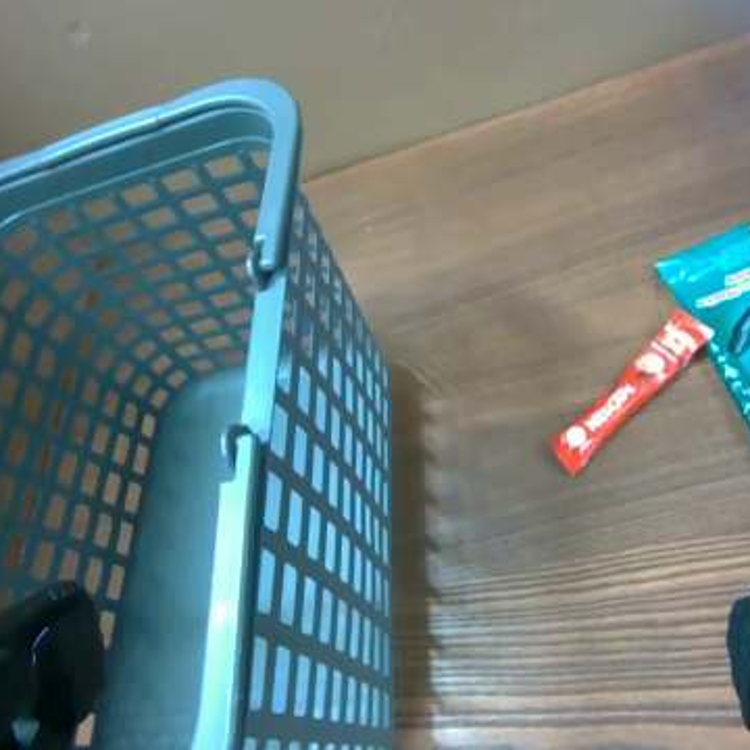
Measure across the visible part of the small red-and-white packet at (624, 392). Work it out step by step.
Actual size: about 15.2 cm
Edges: (559, 458), (696, 321)
Size in the image = sqrt((696 - 559)^2 + (458 - 321)^2) = 194 px
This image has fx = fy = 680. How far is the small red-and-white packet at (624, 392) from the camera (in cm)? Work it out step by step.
Depth = focal length * actual size / size in the image = 680 * 15.2 / 194 = 53.3 cm
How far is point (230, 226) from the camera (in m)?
0.513
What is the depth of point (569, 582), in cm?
47.5
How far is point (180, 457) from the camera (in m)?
0.630
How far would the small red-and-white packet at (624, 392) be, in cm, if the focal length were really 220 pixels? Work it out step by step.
Depth = focal length * actual size / size in the image = 220 * 15.2 / 194 = 17.2 cm
